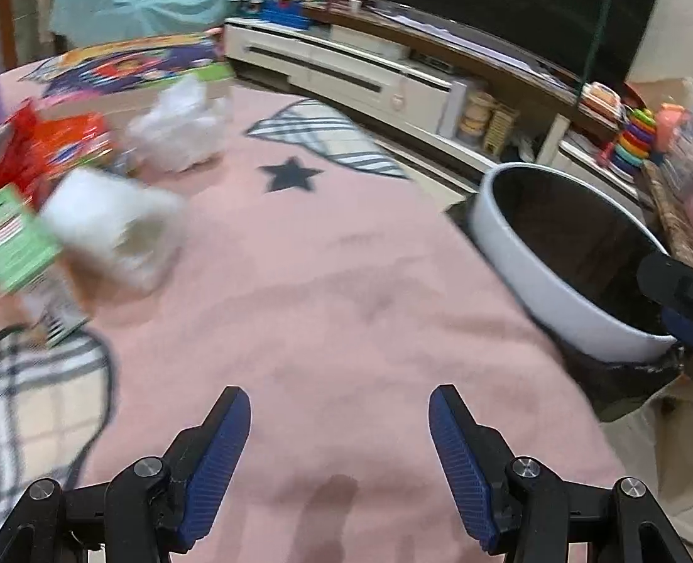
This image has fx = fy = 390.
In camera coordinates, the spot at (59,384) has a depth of 13.3 cm.
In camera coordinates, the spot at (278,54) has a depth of 144.7 cm.
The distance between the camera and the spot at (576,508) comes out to 6.2 cm.
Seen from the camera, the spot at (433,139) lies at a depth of 129.1 cm.
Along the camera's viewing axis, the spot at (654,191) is 59.1 cm out.
